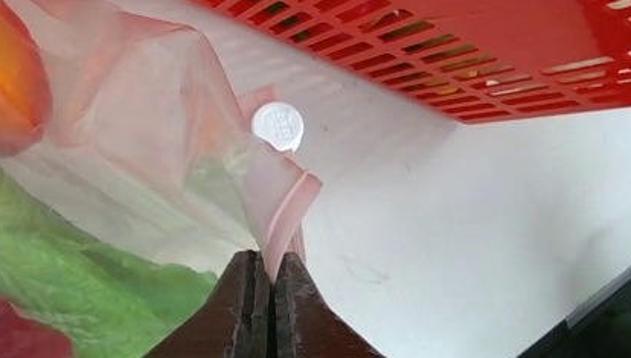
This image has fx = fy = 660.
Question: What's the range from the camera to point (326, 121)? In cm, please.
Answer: 43.4 cm

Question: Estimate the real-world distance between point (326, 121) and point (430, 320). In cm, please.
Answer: 15.4 cm

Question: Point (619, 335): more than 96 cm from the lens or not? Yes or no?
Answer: no

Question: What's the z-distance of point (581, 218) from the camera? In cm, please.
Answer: 56.5 cm

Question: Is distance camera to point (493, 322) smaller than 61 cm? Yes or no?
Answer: yes

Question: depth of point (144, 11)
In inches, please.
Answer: 14.5 in

